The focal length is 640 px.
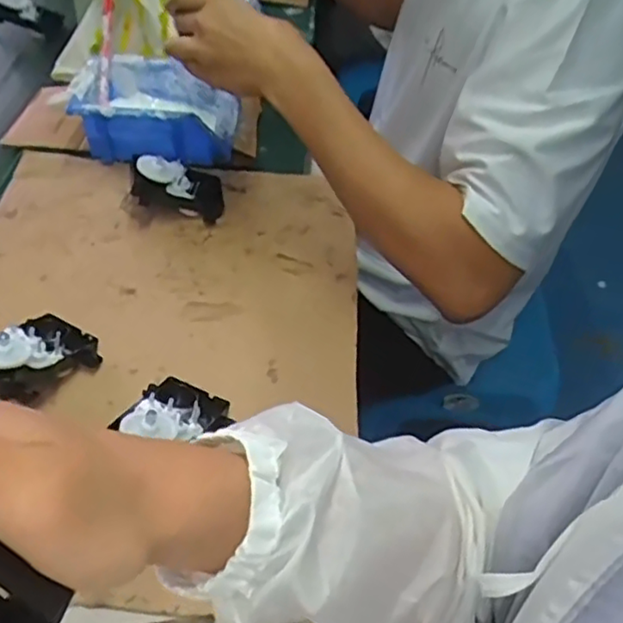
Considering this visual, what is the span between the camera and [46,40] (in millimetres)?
1133

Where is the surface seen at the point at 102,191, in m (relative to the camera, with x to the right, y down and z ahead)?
(-0.243, -0.140, 0.748)

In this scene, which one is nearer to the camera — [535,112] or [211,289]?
[535,112]

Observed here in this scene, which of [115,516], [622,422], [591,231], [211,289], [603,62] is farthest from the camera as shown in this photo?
[591,231]

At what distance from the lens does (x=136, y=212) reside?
72.1 cm

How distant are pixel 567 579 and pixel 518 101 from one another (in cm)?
39.0

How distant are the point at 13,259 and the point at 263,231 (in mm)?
264

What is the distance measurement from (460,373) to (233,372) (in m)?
0.397

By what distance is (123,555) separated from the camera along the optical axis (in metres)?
0.203

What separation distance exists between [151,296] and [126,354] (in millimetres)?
74

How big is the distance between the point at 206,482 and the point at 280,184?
592mm

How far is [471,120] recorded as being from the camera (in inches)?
21.17

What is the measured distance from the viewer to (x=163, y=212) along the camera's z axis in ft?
2.373

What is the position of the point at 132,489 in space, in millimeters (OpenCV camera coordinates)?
(-60, 60, 217)

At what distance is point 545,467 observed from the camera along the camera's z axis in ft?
1.026

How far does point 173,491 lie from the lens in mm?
234

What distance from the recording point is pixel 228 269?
666 millimetres

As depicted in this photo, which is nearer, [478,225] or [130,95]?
[478,225]

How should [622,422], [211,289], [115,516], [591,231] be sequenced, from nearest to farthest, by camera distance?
[115,516] < [622,422] < [211,289] < [591,231]

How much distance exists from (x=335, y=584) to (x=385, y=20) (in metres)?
1.014

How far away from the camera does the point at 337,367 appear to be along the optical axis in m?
0.641

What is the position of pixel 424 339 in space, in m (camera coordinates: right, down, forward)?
(0.145, 0.036, 0.821)

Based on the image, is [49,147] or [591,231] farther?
[591,231]
